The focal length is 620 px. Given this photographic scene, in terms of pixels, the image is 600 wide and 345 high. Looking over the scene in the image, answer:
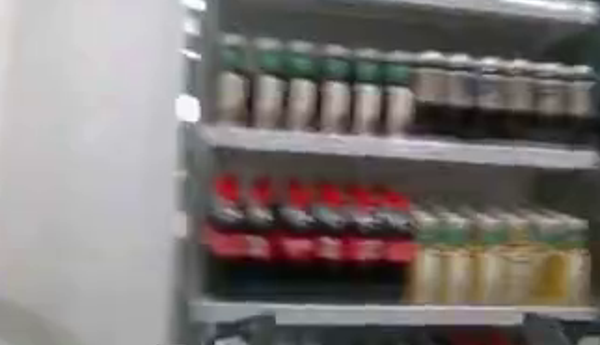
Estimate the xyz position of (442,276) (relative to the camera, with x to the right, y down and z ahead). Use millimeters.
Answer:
(315, 230, 1328)

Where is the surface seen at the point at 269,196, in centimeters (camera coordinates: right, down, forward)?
(-6.3, 5.2, 134.5)

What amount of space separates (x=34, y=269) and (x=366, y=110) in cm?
108.6

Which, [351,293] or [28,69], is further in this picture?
[28,69]

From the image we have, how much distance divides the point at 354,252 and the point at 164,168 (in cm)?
73.0

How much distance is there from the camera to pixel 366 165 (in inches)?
64.58

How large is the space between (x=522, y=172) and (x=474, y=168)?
0.468 ft

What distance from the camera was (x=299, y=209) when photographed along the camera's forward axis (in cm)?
131.7

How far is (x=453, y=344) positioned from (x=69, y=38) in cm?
132.3

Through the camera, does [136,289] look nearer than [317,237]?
No

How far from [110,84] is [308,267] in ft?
2.80

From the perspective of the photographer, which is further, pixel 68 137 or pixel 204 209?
pixel 68 137

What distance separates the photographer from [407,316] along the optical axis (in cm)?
128.5

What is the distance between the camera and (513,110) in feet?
4.47

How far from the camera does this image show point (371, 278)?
1.34 metres

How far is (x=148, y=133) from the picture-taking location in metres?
1.80

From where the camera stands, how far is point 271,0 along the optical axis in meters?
1.42

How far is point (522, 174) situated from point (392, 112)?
1.883 feet

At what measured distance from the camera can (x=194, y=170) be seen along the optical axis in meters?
1.17

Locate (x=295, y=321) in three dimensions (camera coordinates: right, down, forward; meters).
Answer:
(-0.007, 0.305, 1.269)

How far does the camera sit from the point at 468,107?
135.8 cm
